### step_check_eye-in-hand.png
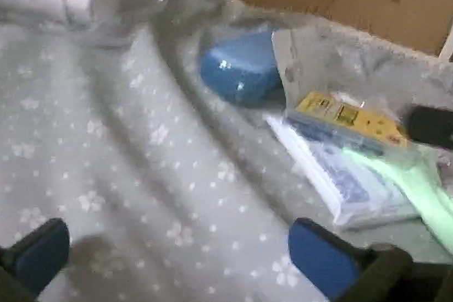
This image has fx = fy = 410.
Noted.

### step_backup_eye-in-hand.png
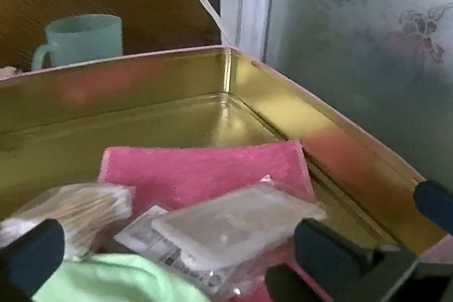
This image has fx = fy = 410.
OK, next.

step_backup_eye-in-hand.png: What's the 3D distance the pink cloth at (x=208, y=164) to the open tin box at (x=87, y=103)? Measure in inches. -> ~5.3 in
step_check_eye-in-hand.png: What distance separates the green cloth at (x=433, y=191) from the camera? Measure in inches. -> Close to 8.0 in.
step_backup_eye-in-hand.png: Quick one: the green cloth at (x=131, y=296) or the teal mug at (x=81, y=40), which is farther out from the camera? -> The teal mug is farther.
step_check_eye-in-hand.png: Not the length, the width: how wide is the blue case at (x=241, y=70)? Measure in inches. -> That'd be about 2.2 in.
